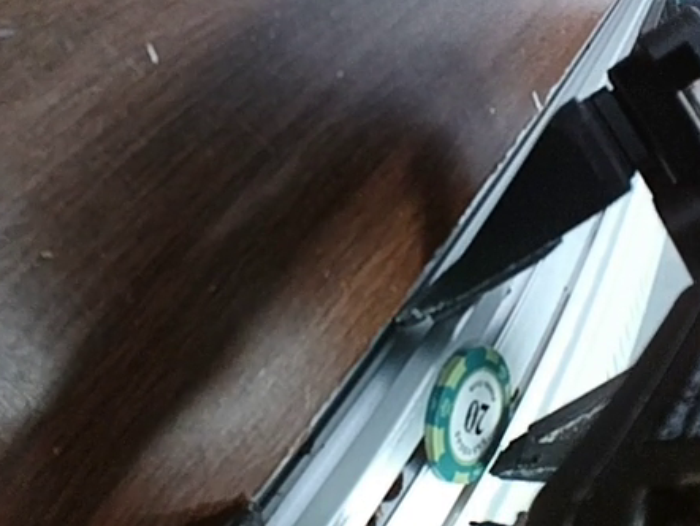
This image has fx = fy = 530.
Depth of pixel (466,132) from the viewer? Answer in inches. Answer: I'd say 5.5 inches.
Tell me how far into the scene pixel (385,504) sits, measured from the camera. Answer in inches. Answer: Depth: 4.8 inches.
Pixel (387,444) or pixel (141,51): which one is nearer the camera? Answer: That's pixel (141,51).
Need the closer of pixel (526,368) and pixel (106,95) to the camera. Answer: Pixel (106,95) is in front.
